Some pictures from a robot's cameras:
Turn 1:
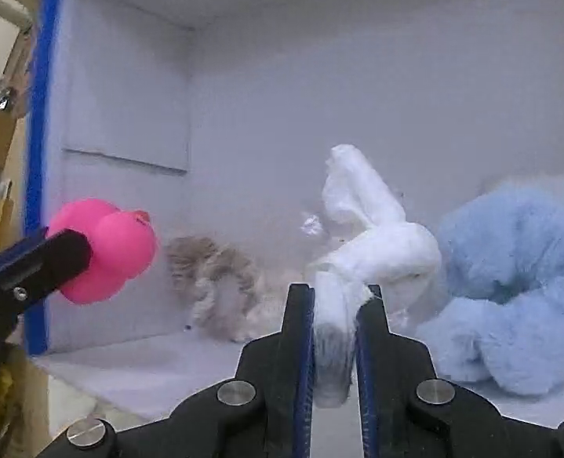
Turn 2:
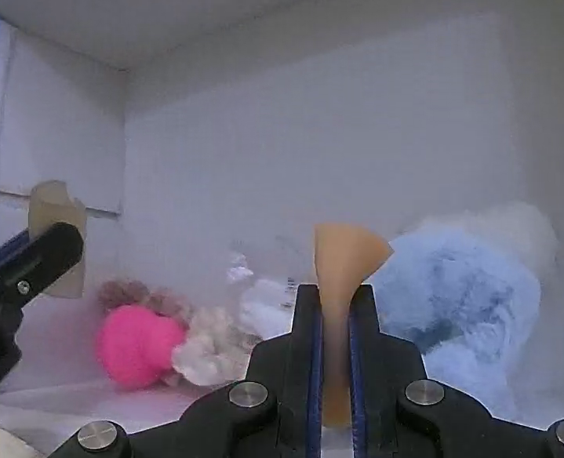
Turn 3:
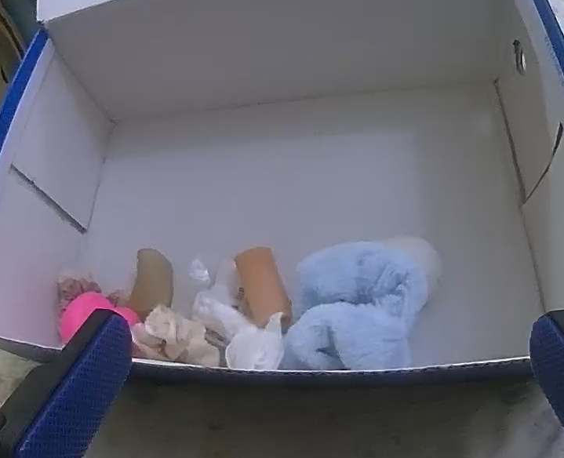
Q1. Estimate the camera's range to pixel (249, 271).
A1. 28.1 centimetres, roughly.

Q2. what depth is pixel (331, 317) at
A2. Somewhere near 21.7 centimetres.

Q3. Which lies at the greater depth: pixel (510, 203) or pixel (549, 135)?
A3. I'd go with pixel (510, 203).

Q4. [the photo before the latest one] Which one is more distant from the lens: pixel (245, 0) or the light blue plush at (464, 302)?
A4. Pixel (245, 0) is further away.

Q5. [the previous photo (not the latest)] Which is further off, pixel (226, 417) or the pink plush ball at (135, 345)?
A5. Farther: the pink plush ball at (135, 345)

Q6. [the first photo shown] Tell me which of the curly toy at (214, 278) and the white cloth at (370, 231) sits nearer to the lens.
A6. The white cloth, I think.

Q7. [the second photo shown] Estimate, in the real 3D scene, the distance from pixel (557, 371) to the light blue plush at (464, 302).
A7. Somewhere around 6.5 centimetres.

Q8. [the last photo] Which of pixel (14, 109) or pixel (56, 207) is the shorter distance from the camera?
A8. Pixel (14, 109) is closest.

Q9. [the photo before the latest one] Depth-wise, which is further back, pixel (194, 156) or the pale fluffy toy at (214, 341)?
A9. Pixel (194, 156) is farther.

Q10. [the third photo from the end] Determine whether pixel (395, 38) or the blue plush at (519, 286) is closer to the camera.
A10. The blue plush at (519, 286) is in front.

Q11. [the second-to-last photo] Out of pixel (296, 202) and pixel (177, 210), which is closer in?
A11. Pixel (296, 202), I think.

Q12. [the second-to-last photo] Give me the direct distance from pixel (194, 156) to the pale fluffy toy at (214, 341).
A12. Straight line: 11.3 centimetres.

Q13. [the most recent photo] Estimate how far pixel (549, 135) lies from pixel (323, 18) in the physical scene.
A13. I'd say 16.2 centimetres.

